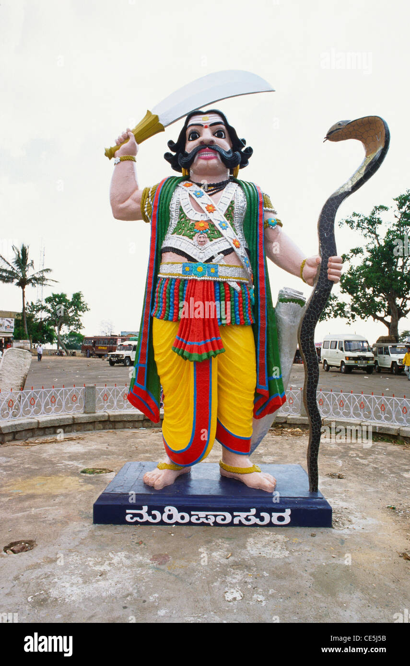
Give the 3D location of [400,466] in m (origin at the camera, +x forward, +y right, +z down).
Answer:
(4.66, 2.09, 1.42)

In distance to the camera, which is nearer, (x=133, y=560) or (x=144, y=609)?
(x=144, y=609)

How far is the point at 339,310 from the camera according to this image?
77.9 feet

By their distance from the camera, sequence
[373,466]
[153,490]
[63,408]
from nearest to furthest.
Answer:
[153,490] → [373,466] → [63,408]

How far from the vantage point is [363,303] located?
22875mm

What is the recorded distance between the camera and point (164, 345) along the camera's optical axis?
3252 mm

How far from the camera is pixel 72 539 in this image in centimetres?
274

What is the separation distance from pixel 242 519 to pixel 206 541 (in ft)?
1.13

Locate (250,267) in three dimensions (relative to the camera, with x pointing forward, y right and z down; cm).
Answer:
(339, 35, -51)

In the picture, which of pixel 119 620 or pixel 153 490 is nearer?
pixel 119 620

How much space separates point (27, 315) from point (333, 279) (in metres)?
41.0

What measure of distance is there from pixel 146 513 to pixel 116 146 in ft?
9.10

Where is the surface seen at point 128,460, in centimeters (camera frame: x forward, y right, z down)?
(471, -83, 137)

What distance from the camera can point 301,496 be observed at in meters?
3.10

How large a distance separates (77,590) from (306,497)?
1.64 m

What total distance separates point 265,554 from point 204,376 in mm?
1176

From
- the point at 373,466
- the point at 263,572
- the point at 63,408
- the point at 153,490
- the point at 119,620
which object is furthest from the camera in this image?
the point at 63,408

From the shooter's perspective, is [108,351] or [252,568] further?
[108,351]

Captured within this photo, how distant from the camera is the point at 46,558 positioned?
8.18 ft

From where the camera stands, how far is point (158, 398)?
3504 mm

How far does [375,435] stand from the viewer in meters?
6.04

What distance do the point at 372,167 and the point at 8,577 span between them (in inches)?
138
